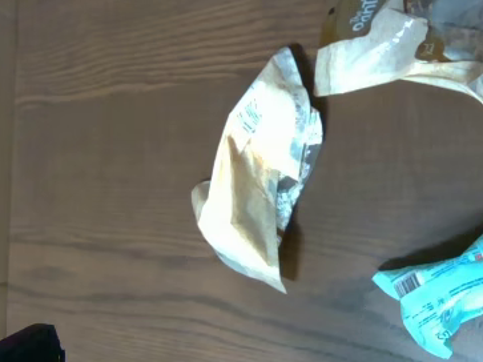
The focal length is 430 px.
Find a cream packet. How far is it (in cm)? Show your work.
Pixel: (269, 145)
Edges: (218, 153), (308, 175)
Span in pixels = sqrt((308 - 218)^2 + (175 - 153)^2) = 93 px
True span: about 8.7 cm
Distance from the camera = focal length * true span / span in pixels = 430 * 8.7 / 93 = 40.2 cm
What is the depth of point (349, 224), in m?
0.389
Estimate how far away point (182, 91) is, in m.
0.479
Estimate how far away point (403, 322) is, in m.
0.334
